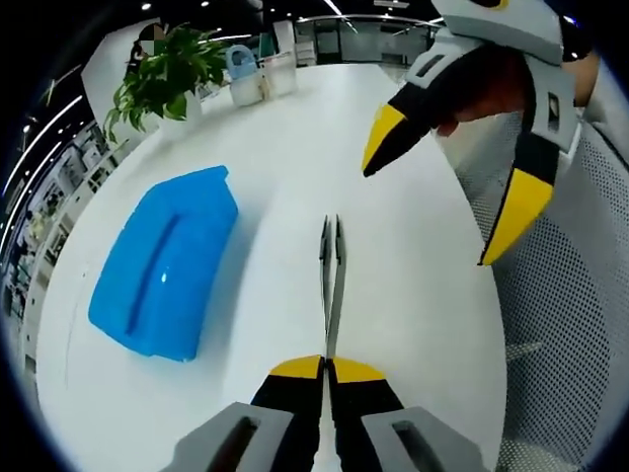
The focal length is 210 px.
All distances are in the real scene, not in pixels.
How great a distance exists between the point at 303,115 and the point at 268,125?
0.07 m

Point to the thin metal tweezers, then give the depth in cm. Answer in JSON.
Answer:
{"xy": [332, 284], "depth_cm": 15.1}

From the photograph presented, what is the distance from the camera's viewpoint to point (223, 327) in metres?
0.14

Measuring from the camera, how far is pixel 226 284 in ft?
0.54

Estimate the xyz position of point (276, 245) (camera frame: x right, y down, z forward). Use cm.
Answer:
(-3.3, 0.8, 18.0)

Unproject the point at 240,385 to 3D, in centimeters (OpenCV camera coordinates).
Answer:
(-5.2, 9.9, 11.2)

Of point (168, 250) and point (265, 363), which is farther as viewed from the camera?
point (168, 250)

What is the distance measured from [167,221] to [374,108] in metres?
0.41

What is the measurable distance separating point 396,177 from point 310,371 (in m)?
0.20

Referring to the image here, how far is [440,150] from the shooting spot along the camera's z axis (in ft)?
0.81

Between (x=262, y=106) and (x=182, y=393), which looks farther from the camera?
(x=262, y=106)

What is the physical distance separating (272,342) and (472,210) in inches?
8.80

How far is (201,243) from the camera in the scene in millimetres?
151

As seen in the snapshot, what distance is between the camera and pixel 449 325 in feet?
0.38

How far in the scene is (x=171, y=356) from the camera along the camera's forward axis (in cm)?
10.1

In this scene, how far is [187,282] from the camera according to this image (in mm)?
133

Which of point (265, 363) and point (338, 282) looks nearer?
point (265, 363)

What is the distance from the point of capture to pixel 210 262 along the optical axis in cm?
16.2
